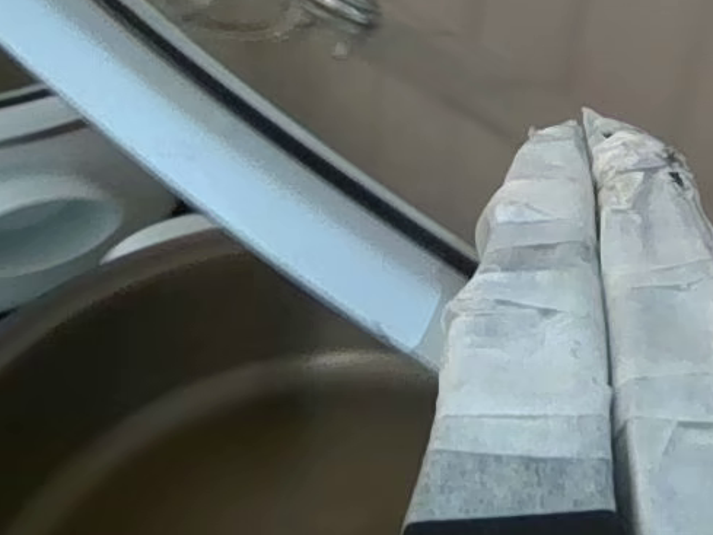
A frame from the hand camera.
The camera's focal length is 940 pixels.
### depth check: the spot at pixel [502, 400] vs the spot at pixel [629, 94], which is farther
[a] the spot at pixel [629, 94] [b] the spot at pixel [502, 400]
[a]

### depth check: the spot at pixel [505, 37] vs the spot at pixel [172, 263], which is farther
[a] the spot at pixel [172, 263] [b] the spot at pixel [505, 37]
[b]

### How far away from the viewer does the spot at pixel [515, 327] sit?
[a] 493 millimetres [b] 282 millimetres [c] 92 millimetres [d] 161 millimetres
[c]

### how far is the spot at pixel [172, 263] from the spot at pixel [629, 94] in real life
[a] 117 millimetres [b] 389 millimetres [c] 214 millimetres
[c]

